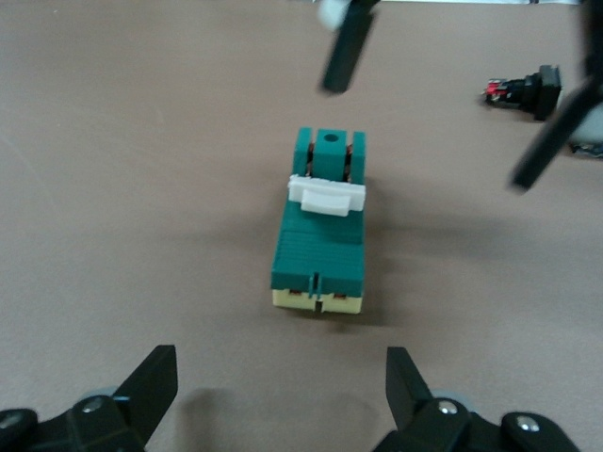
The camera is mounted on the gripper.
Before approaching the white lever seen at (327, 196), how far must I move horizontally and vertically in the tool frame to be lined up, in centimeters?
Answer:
It's 2.1 centimeters to the right and 7.7 centimeters up.
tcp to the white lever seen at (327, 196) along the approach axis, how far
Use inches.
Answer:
About 0.8 inches, forward only.
